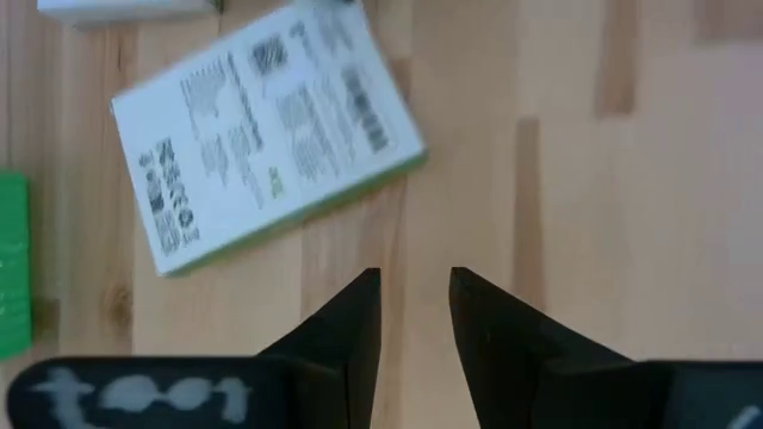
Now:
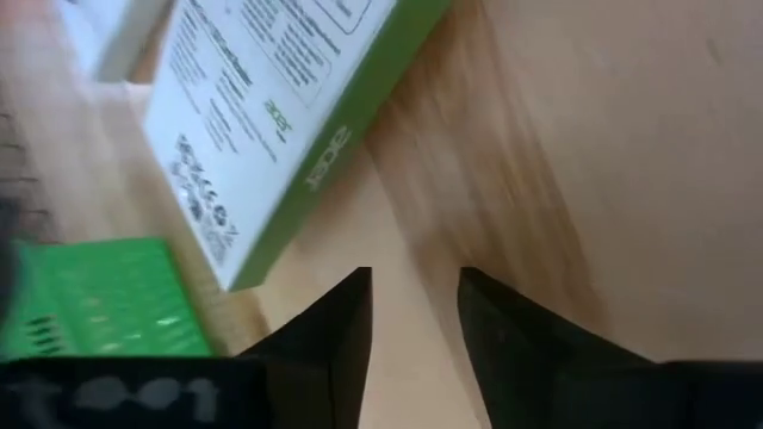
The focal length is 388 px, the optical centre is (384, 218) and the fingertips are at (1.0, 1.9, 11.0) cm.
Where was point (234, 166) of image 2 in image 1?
[218, 194]
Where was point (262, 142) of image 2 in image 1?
[254, 190]
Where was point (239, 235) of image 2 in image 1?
[199, 241]
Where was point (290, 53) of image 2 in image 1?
[303, 153]
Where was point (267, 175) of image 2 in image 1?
[248, 214]
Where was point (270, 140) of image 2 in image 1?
[262, 192]
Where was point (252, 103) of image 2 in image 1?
[258, 162]
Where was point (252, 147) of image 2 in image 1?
[242, 189]
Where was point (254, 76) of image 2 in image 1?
[268, 147]
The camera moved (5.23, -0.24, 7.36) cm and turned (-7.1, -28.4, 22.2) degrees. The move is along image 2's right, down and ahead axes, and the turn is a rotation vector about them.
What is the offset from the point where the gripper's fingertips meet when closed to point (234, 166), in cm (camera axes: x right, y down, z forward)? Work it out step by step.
Same point in image 1: (218, 194)
Lens distortion: small
With the camera's turn undone = (218, 194) rotated by (7.1, 28.4, -22.2) degrees = (409, 174)
Shift in x = 409 - 234 = 175 px
Pixels from centre = 409 - 384 = 25 px
Depth = (focal length * move right - pixels from centre * move ahead) / shift = (388 * 5.23 - 25 * 7.36) / 175 = (2029.24 - 184) / 175 = 1845.24 / 175 = 10.5 cm
Right of the camera = (x - centre x) * depth / focal length = (234 - 384) * 10.5 / 388 = -4.1 cm
Down from the camera = (y - centre y) * depth / focal length = (166 - 218) * 10.5 / 388 = -1.4 cm
From the fingertips = (right, down, depth) - fingertips = (-4.1, -1.4, 10.5) - (1.0, 1.9, 11.0) = (-5.1, -3.3, -0.5) cm
If I closed now, would that point be between the fingertips? no
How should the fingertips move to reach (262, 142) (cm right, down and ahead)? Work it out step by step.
Same point in image 1: (254, 190)
Lens distortion: small
With the camera's turn undone = (254, 190) rotated by (7.1, 28.4, -22.2) degrees = (436, 157)
Shift in x = 436 - 262 = 174 px
Pixels from centre = 436 - 384 = 52 px
Depth = (focal length * move right - pixels from centre * move ahead) / shift = (388 * 5.23 - 52 * 7.36) / 174 = (2029.24 - 382.72) / 174 = 1646.52 / 174 = 9.5 cm
Right of the camera = (x - centre x) * depth / focal length = (262 - 384) * 9.5 / 388 = -3.0 cm
Down from the camera = (y - centre y) * depth / focal length = (142 - 218) * 9.5 / 388 = -1.9 cm
From the fingertips = (right, down, depth) - fingertips = (-3.0, -1.9, 9.5) - (1.0, 1.9, 11.0) = (-4.0, -3.8, -1.5) cm
If I closed now, would that point be between the fingertips? no
